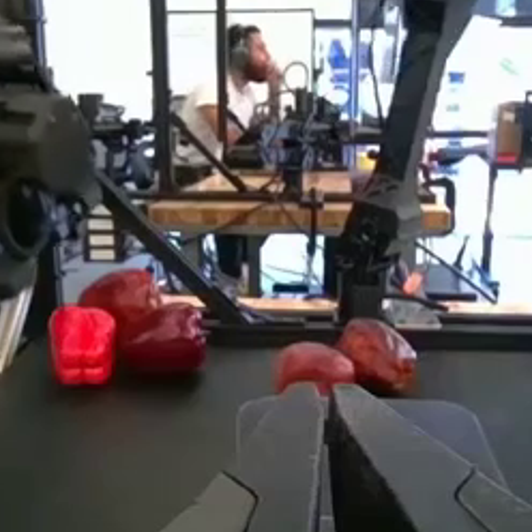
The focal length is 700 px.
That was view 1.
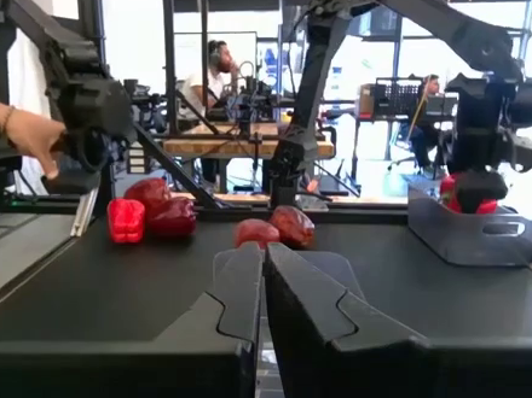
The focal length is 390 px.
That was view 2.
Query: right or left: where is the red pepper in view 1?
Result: Left
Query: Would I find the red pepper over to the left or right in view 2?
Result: Left
